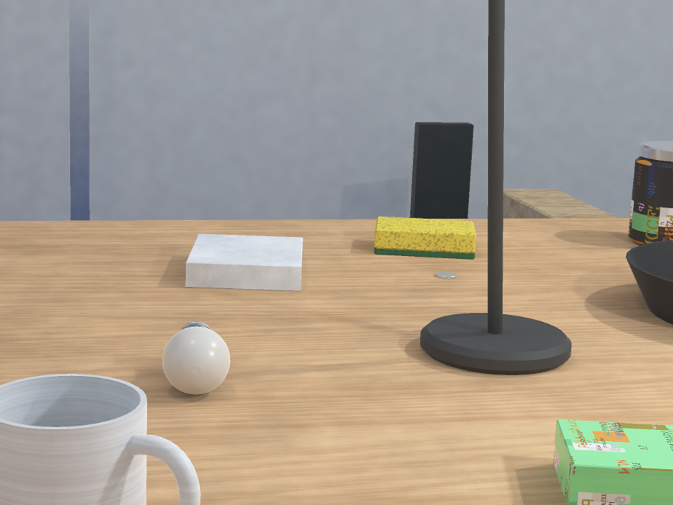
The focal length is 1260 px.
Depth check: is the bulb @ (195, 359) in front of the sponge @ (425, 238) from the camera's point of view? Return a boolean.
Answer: true
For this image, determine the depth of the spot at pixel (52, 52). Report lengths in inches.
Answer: approx. 178.2 inches
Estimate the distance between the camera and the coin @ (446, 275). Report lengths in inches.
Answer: approx. 49.0 inches
